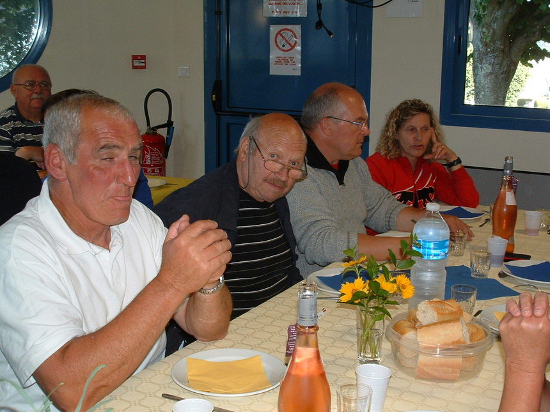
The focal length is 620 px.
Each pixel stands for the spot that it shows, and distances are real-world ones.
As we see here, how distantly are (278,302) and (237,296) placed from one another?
370mm

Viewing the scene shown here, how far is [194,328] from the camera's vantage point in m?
1.61

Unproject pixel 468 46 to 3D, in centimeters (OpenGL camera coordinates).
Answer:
(138, 114, -444)

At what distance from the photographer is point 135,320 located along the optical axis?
131cm

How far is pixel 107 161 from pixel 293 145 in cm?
93

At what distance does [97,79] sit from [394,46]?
96.6 inches

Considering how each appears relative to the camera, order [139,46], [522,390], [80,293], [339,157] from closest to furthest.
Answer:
[522,390], [80,293], [339,157], [139,46]

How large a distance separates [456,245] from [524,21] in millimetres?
2494

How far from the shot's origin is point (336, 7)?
484 centimetres

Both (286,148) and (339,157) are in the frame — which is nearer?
(286,148)

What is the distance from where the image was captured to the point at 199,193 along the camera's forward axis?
7.12 feet

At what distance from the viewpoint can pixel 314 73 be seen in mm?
5074

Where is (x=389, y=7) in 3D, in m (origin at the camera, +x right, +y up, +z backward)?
(0.84, 1.46, -4.54)

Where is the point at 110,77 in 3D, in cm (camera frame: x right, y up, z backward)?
(-141, 110, -532)

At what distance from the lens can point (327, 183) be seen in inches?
108

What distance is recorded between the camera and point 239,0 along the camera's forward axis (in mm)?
5230

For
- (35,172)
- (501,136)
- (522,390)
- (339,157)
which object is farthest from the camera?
(501,136)

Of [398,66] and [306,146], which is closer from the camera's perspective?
[306,146]

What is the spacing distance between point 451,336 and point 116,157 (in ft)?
2.92

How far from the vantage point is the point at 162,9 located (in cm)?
554

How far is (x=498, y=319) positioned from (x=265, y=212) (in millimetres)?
969

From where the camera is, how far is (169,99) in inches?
217

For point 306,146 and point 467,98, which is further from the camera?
point 467,98
